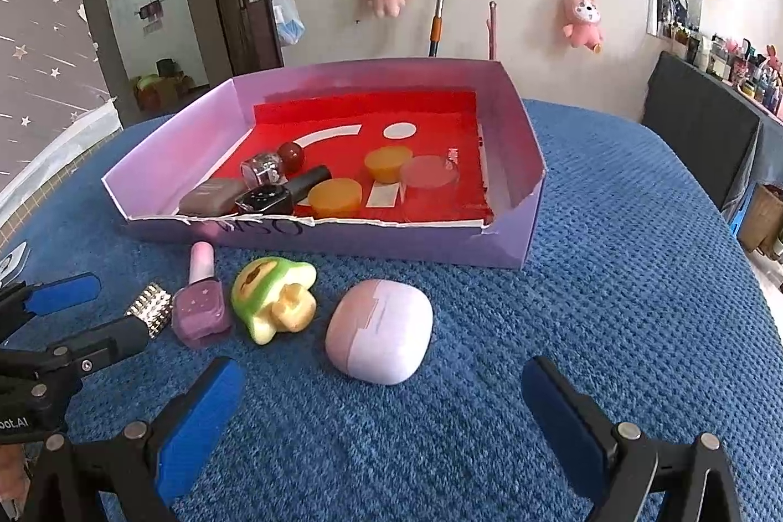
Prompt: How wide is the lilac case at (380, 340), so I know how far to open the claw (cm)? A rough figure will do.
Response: 5

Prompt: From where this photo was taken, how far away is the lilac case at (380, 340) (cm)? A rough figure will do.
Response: 14

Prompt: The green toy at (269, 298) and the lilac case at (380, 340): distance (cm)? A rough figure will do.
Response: 6

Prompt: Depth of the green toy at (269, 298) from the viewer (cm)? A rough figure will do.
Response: 15

